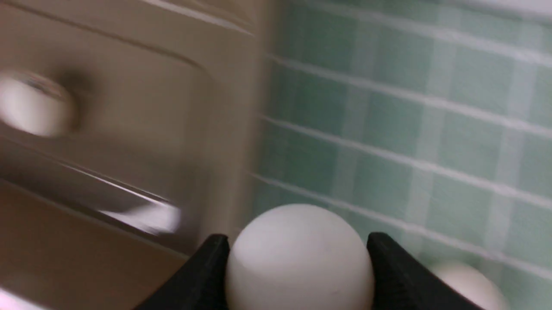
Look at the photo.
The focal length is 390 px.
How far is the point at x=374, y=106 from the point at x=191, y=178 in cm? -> 12.2
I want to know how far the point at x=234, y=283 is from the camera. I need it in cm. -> 9.9
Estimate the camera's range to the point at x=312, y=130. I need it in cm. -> 23.8
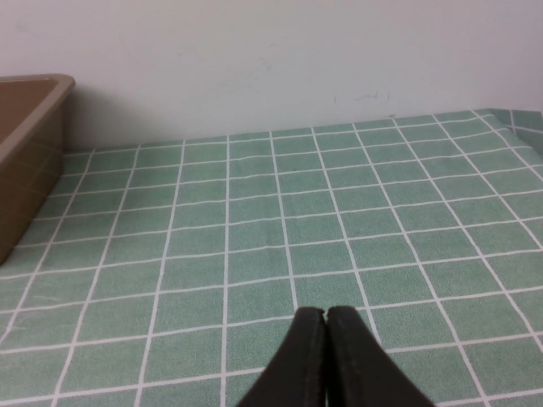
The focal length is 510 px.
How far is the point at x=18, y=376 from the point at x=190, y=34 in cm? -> 35.8
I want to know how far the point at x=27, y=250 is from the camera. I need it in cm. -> 43.6
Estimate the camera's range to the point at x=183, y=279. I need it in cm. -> 38.5
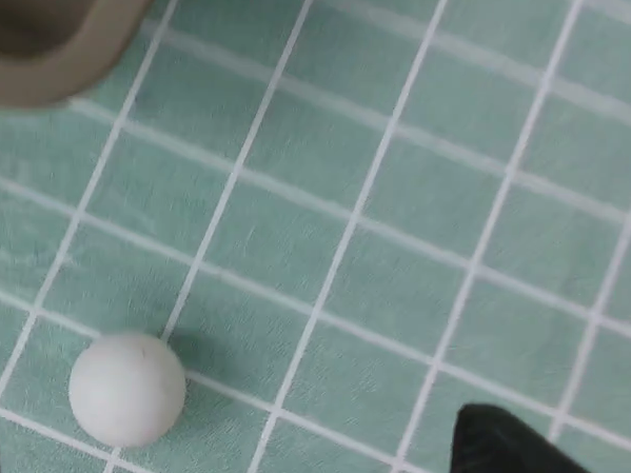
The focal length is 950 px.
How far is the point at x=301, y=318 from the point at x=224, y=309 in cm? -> 2.9
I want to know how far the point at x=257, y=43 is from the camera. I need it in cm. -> 37.2
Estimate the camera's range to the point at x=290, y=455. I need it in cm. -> 35.4
